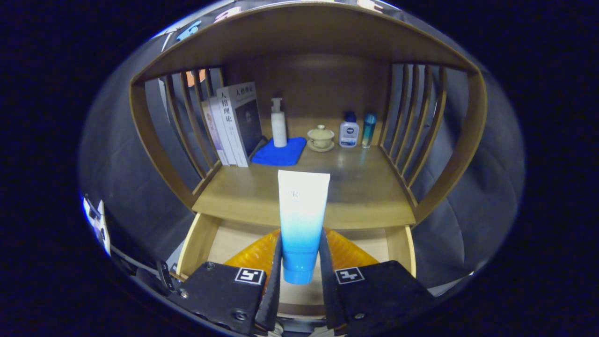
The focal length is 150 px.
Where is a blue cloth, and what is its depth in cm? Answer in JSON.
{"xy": [271, 156], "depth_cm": 43.2}
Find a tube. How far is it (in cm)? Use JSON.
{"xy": [302, 185], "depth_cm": 11.4}
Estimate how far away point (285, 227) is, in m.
0.12
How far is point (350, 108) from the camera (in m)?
0.42
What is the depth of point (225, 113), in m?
0.30
